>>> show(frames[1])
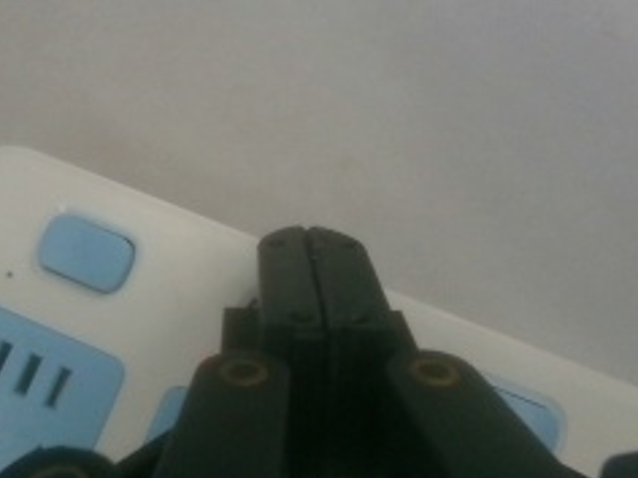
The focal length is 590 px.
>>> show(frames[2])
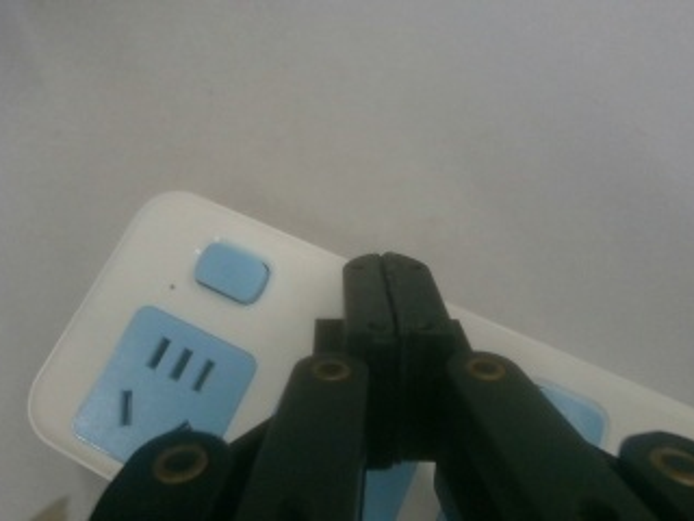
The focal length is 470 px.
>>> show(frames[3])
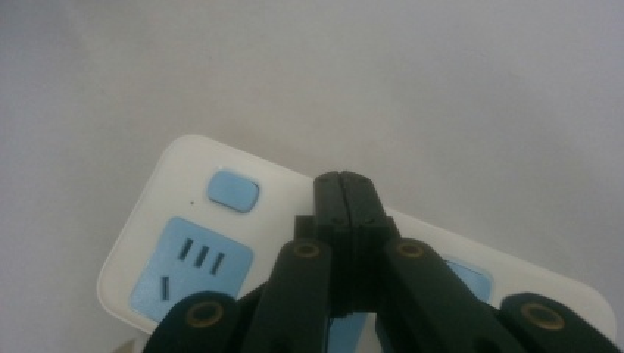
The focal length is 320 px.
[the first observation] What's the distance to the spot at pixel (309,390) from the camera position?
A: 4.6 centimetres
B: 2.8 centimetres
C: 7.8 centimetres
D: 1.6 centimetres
C
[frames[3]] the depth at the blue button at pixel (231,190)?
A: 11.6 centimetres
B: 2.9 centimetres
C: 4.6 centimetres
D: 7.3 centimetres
A
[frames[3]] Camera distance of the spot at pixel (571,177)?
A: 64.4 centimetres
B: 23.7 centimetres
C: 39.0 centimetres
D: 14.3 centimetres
D
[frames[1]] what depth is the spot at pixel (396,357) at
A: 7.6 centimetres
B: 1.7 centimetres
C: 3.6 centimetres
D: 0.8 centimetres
A
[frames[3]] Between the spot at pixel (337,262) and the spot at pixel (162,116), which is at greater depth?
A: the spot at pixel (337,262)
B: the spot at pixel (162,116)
B
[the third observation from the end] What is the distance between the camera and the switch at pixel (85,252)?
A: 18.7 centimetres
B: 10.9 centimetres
B
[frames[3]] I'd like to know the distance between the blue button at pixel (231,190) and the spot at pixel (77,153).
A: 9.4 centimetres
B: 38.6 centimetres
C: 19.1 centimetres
A
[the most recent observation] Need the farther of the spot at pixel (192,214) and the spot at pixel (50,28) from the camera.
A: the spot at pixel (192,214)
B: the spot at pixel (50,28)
B
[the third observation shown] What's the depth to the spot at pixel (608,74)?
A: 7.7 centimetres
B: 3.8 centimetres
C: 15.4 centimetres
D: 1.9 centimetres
C
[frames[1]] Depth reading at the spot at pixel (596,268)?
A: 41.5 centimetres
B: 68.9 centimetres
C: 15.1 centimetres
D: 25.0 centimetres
C
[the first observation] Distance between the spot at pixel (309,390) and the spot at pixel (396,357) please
1.2 centimetres.
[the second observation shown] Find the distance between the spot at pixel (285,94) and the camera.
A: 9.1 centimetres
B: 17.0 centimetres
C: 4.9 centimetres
B
